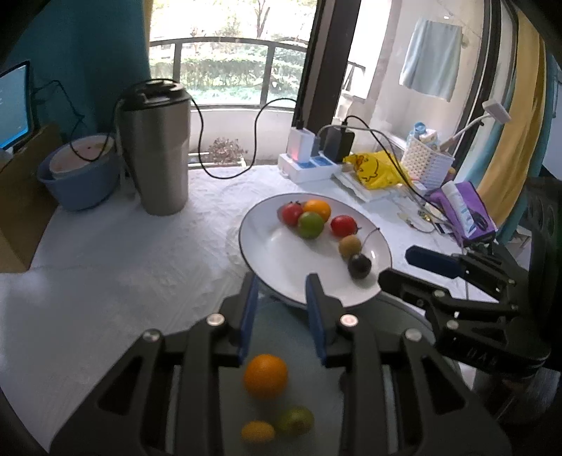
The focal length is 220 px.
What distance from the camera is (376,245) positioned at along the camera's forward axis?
0.25 m

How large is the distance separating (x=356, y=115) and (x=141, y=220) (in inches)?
85.48

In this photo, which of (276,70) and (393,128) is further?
(393,128)

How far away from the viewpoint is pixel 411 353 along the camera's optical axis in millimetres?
54

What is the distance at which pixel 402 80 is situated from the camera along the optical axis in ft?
3.76

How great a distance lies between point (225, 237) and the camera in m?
0.25

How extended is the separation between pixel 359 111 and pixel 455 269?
2163 mm

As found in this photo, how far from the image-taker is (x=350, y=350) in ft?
0.21

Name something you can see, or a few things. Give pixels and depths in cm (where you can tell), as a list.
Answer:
- white plate [274,259]: 23.5 cm
- dark cherry [359,265]: 21.7 cm
- small yellow fruit [258,431]
- green fruit [295,421]
- dark glass tray [298,386]
- purple pouch [475,199]

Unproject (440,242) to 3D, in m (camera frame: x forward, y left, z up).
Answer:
(0.308, -0.292, -0.029)

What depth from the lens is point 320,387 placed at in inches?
5.57

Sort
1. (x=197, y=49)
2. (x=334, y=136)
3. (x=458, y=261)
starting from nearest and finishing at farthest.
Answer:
(x=458, y=261) < (x=334, y=136) < (x=197, y=49)

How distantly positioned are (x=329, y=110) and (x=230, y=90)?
1508 mm

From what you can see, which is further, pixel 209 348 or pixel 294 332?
pixel 294 332

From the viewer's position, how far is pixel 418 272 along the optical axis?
25.3 cm

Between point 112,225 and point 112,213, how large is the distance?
0.03 meters

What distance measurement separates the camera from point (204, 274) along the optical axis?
211 millimetres

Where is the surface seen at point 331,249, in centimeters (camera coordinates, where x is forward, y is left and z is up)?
(25.8, -6.5, -2.8)
